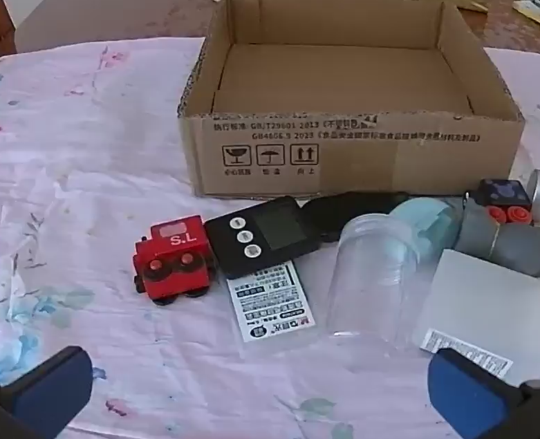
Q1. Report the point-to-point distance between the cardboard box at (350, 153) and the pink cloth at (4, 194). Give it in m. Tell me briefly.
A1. Estimated: 0.291 m.

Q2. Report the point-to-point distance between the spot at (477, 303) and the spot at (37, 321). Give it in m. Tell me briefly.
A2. Estimated: 0.281 m.

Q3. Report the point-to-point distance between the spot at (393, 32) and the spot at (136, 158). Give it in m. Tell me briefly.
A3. Estimated: 0.316 m.

